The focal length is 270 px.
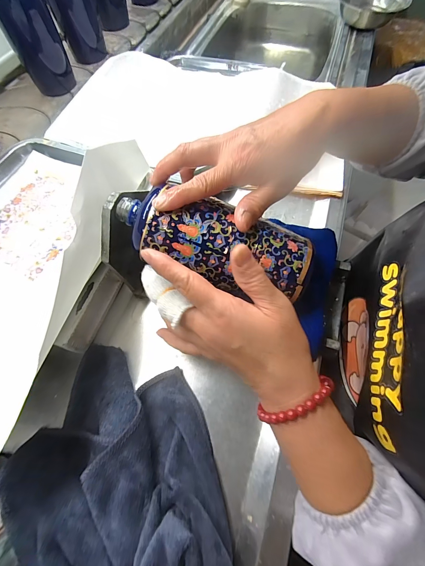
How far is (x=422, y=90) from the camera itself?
24.0 cm

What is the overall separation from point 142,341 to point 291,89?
0.538 m

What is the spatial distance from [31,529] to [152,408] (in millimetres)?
125

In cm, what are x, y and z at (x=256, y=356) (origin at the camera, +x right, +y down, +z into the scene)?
(3.3, 5.1, 20.9)

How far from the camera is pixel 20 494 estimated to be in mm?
258

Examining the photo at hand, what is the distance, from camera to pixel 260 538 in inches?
10.21

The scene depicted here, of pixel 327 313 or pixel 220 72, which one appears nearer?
pixel 327 313

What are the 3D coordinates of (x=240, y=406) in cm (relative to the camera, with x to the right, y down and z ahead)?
(2.9, 12.5, 30.4)

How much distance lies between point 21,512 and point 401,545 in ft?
0.942

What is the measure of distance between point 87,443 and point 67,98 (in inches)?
22.83

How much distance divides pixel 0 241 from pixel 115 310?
0.178 metres

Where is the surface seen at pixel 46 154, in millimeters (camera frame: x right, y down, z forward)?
(-259, -205, 405)

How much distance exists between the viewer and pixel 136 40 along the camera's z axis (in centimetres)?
56.8

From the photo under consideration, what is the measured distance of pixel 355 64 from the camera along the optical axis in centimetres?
52.4

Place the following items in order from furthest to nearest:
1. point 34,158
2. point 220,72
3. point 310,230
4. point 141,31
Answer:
point 141,31 → point 220,72 → point 34,158 → point 310,230

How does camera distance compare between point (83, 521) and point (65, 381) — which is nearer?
point (83, 521)

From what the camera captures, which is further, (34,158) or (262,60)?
(262,60)

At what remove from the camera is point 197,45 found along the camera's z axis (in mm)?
591

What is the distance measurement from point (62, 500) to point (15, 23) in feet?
2.209

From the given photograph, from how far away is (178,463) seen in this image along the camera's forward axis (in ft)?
0.913

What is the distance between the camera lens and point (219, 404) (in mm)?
305

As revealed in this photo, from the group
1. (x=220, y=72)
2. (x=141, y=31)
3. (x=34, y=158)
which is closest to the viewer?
(x=34, y=158)

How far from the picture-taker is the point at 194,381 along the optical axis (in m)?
0.314
